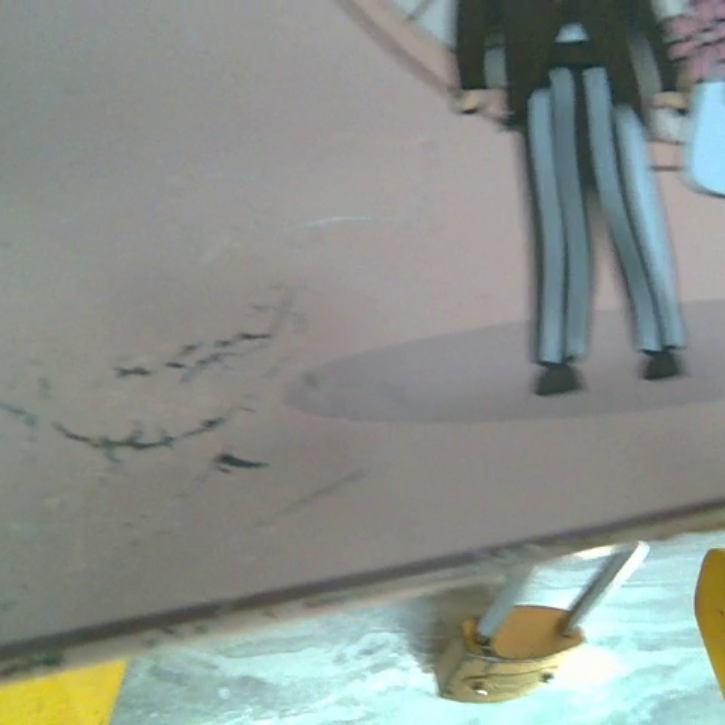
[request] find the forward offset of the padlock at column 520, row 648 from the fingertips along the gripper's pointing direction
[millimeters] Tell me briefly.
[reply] The padlock at column 520, row 648: 24 millimeters.
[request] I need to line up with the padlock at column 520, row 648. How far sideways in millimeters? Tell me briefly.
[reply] 24 millimeters to the right, roughly.
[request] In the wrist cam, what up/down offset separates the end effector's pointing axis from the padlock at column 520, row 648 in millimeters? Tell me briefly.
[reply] I'd say 44 millimeters down.
